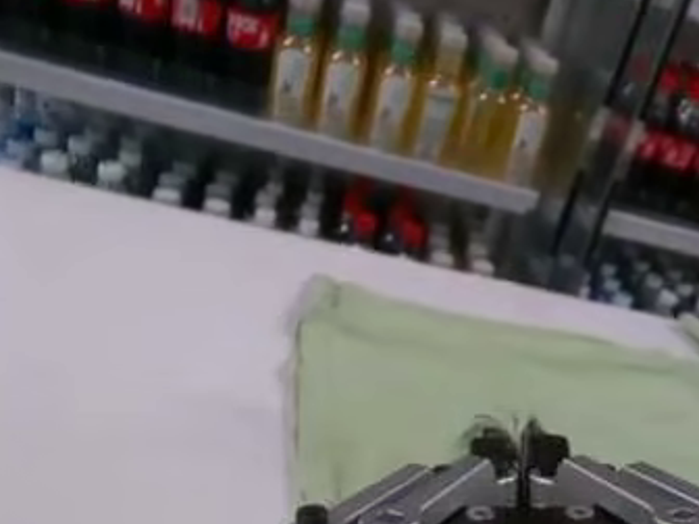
true distance point 579,86 to point 502,17 (m): 0.4
point 400,206 camera depth (m): 1.2
camera depth of point 363,121 (m): 1.0
